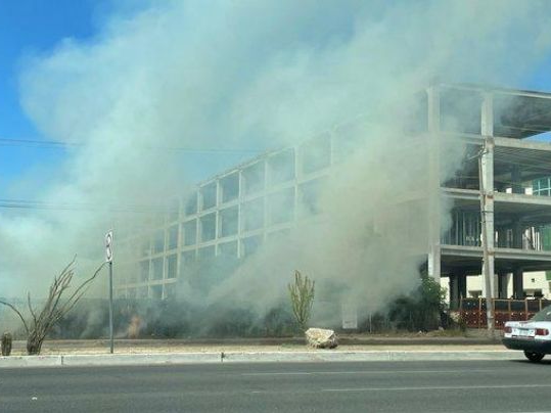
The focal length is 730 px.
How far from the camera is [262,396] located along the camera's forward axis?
10.3 meters

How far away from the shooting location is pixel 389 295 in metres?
34.0

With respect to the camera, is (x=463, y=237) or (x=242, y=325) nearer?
(x=242, y=325)

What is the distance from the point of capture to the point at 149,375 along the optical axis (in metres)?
13.0

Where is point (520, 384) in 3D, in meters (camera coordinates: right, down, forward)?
(4.02, 2.93, 12.16)

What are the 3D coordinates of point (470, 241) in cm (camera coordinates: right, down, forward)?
(1190, 215, 4502)

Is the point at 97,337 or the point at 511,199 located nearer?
the point at 97,337

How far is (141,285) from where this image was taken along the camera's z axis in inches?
1549

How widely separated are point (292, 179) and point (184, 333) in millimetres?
15696

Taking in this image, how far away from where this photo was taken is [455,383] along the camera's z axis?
40.1ft

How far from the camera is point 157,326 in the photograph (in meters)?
28.8

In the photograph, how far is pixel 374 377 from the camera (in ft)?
43.1

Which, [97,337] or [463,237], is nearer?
[97,337]

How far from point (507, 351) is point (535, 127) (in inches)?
1302

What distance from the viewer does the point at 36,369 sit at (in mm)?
14099

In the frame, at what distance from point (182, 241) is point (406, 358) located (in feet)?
84.6

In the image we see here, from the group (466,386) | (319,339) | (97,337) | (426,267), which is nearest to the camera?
(466,386)

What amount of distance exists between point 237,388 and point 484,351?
10173mm

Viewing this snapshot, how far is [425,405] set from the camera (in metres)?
9.65

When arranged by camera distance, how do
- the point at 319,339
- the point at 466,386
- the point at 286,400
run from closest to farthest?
the point at 286,400 → the point at 466,386 → the point at 319,339

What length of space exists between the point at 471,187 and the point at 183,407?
129 ft

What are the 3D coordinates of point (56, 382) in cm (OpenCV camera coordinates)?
(-352, 284, 1157)

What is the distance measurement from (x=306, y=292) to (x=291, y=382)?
1318cm
